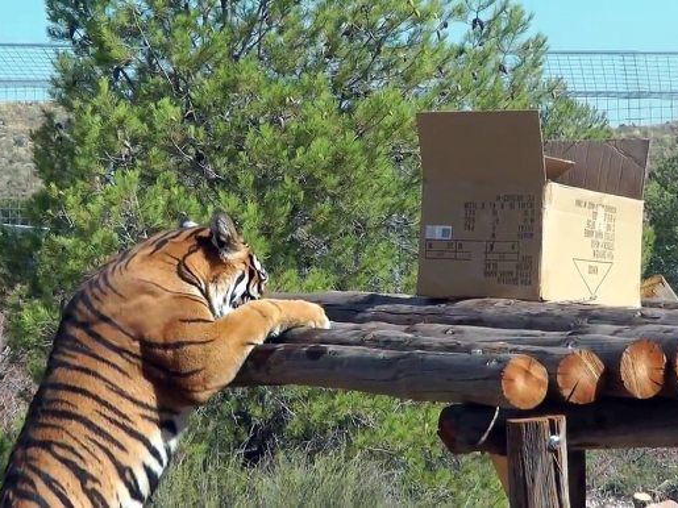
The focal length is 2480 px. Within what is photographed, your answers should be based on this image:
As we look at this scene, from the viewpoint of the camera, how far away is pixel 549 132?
20.6m

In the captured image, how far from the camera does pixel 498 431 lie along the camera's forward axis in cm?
770

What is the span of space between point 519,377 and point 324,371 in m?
1.53

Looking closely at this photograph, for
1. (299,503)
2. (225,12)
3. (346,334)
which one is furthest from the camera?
(225,12)

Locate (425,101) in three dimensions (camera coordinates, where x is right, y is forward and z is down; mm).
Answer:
(555, 15871, -971)

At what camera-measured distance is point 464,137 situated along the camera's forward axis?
8.61 metres

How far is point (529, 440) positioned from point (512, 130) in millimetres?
1481

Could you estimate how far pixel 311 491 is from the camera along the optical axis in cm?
1331

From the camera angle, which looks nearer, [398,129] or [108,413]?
[108,413]

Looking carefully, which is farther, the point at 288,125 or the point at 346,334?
the point at 288,125

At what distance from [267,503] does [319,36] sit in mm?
3661

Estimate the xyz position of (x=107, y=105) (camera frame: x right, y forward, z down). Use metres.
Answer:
(-1.36, 14.55, -0.87)

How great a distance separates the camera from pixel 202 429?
48.7 feet

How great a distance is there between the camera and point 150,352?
919 cm

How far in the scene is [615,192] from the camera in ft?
30.4

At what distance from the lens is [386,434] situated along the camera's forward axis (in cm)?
1490

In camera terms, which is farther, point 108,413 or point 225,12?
point 225,12

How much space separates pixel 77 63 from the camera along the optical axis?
50.1 feet

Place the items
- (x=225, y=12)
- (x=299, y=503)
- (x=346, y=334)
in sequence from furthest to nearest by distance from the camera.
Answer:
(x=225, y=12) > (x=299, y=503) > (x=346, y=334)

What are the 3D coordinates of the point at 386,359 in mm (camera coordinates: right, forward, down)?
(149, 7823, 334)

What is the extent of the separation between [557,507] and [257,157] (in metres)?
7.93

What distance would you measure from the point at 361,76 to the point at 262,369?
7349 mm

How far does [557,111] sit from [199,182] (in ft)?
18.1
